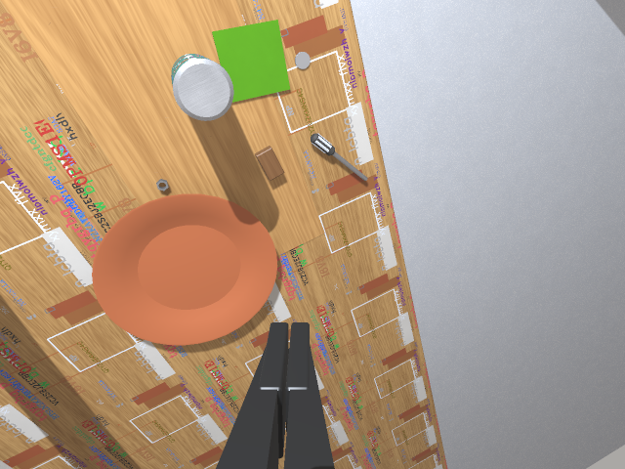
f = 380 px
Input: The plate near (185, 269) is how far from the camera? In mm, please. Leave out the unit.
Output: 548
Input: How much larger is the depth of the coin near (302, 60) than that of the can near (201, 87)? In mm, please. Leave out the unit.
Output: 145
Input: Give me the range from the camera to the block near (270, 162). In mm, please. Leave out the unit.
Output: 509
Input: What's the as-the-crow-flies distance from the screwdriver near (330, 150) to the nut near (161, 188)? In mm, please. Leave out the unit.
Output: 233
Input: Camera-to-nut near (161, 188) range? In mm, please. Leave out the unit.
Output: 487
